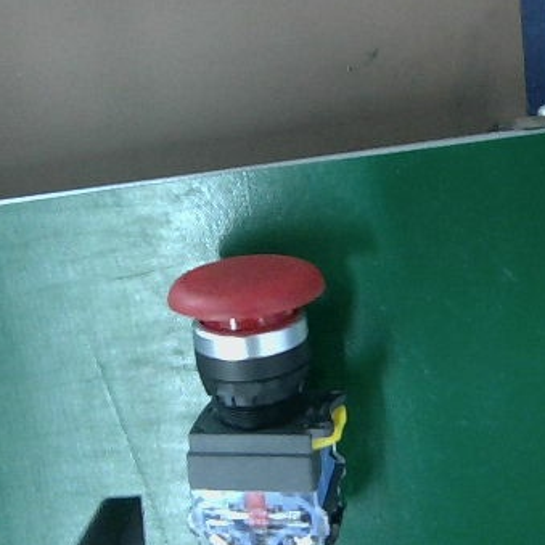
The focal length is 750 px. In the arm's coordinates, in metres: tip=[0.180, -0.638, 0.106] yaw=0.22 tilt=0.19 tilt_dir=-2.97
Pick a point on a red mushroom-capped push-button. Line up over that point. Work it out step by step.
Red mushroom-capped push-button: at (258, 404)
Going straight down, the gripper lands at: (388, 431)
Gap right in the image ≈ -0.030 m
Gap up in the image ≈ 0.015 m
Image right, in the arm's axes = (cos(yaw), sin(yaw)) = (cos(0.22), sin(0.22)) = (0.976, 0.218)
Image up, in the arm's axes = (-sin(yaw), cos(yaw)) = (-0.218, 0.976)
Move = gap right × image right + gap up × image up = -0.030 × (0.976, 0.218) + 0.015 × (-0.218, 0.976) = (-0.033, 0.008) m
New position = tip + move = (0.180, -0.638) + (-0.033, 0.008) = (0.147, -0.630) m
Length of the move = √((-0.033)² + 0.008²) = 0.034 m
Lined up to begin with (within 0.02 m)? 0.034 ≥ 0.02, so no
